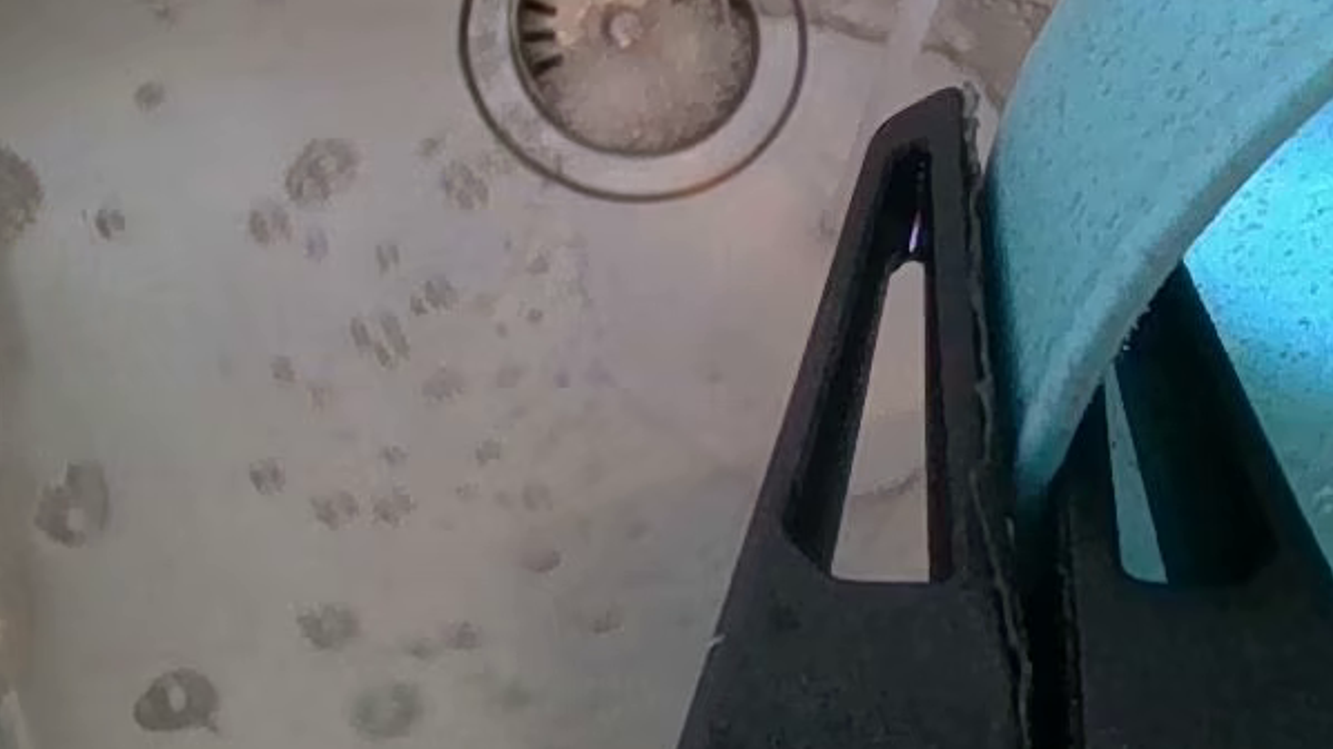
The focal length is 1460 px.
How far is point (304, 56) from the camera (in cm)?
50.1
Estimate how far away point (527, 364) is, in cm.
49.5
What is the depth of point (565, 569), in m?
0.48
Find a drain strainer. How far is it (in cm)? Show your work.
Location: (634, 39)
Edge pixels: (464, 39), (803, 39)
Span in the image = 803 - 464 = 339 px
Physical span ~ 12.3 cm
Depth = focal length * physical span / span in the image = 1460 * 12.3 / 339 = 53.0 cm
